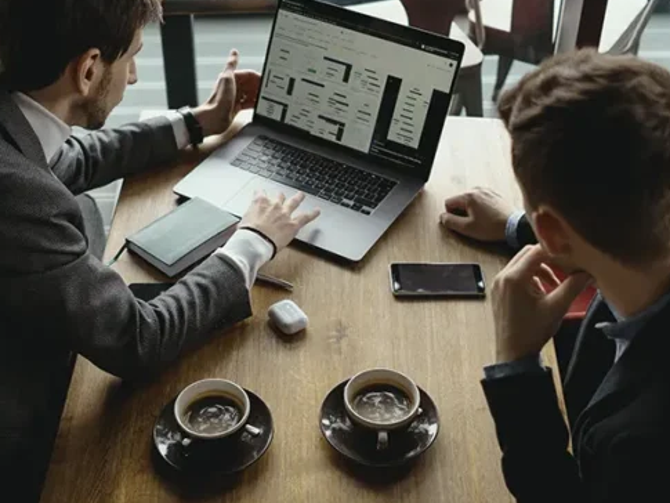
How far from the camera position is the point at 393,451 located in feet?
4.27

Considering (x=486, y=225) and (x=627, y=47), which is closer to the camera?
(x=486, y=225)

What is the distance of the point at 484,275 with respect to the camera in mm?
1624

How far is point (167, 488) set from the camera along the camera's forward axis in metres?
1.27

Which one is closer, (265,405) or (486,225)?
(265,405)

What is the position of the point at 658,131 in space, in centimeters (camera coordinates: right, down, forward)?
(34, -13, 105)

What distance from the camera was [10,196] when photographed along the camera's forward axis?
130 centimetres

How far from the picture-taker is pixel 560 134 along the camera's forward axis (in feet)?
3.54

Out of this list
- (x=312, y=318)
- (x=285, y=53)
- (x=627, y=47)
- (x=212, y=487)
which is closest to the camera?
(x=212, y=487)

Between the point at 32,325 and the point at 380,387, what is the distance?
497 mm

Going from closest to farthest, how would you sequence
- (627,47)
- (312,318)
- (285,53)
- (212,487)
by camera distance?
1. (212,487)
2. (312,318)
3. (285,53)
4. (627,47)

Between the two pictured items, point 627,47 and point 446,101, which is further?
point 627,47

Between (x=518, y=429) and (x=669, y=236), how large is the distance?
30 centimetres

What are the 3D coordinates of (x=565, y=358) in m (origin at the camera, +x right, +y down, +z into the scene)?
(0.43, 0.20, 1.85)

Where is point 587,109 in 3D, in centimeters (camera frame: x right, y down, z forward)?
(27, -15, 106)

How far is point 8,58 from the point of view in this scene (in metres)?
1.37

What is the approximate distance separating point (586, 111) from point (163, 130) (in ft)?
3.32

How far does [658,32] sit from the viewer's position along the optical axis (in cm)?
273

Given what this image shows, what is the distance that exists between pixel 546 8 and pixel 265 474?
164cm

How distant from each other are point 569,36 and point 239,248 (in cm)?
120

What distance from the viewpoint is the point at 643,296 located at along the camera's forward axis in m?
1.17

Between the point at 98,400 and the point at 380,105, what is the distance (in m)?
0.74

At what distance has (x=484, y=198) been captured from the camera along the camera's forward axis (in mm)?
1703
